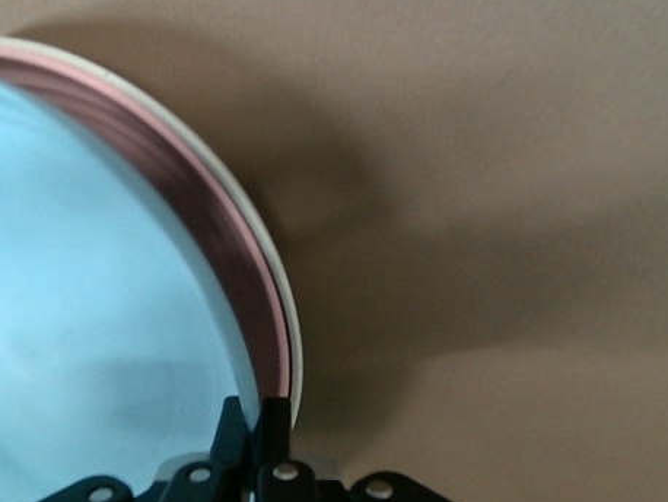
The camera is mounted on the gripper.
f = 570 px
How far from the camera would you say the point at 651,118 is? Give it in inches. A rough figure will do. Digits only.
6

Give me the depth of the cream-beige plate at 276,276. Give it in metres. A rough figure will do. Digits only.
0.17

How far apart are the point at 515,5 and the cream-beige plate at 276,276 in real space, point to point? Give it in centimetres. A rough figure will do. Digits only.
10

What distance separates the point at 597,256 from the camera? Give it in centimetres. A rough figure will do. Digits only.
17

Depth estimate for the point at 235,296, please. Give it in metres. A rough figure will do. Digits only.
0.16

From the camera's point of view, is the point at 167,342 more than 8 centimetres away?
yes

